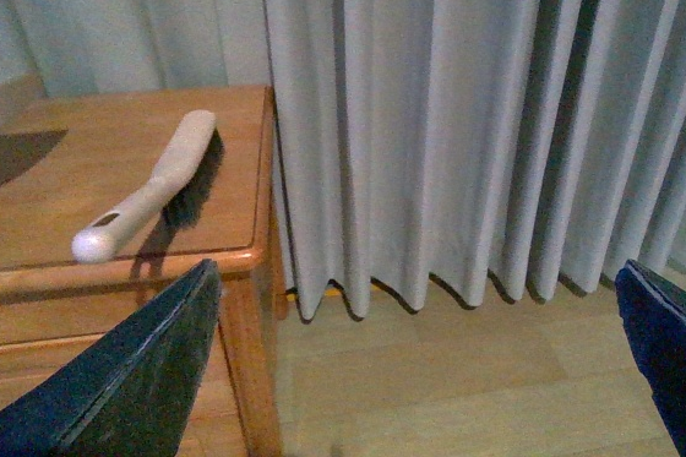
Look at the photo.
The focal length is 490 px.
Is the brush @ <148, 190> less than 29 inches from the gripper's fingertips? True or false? true
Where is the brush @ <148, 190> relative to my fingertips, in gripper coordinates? left: 7.2 inches, then down: 5.2 inches, then forward: 9.5 inches
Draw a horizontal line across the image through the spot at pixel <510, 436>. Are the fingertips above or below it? above
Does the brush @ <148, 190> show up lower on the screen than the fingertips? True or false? false
